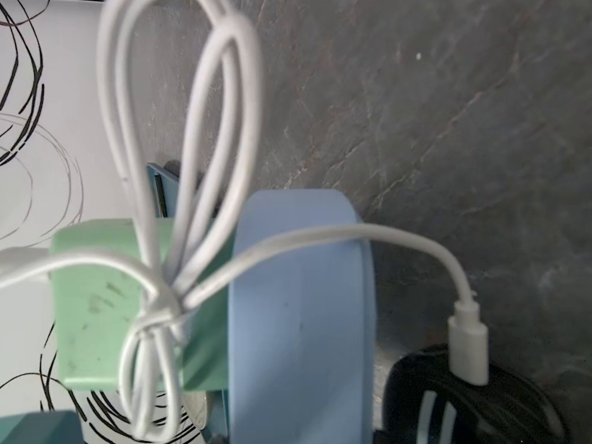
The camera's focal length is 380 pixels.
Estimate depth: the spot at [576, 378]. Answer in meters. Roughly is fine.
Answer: 0.10 meters
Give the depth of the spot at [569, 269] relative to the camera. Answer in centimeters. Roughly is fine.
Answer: 9 centimeters
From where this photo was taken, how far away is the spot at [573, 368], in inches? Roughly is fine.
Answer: 4 inches
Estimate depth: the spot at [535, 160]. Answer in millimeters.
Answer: 97 millimeters
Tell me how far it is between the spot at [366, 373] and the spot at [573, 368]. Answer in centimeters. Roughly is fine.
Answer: 6 centimeters
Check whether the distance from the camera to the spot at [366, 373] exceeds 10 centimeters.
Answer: no
